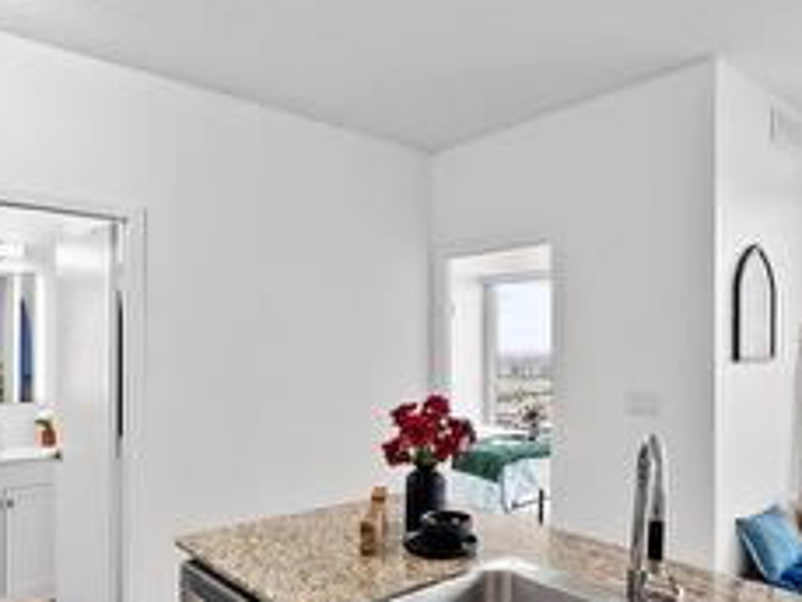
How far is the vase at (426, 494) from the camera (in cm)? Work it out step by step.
Opposite edges: (418, 464), (415, 530)
Physical span ≈ 19.5 cm
Span in pixels = √((418 - 415)² + (530 - 464)²) = 66 px
Focal length ≈ 650 px
Depth = focal length · physical span / span in pixels = 650 · 19.5 / 66 = 192.0 cm
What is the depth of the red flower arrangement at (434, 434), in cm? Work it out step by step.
Opposite edges: (382, 441), (476, 441)
Physical span ≈ 26.3 cm
Span in pixels = 476 - 382 = 94 px
Depth = focal length · physical span / span in pixels = 650 · 26.3 / 94 = 181.9 cm
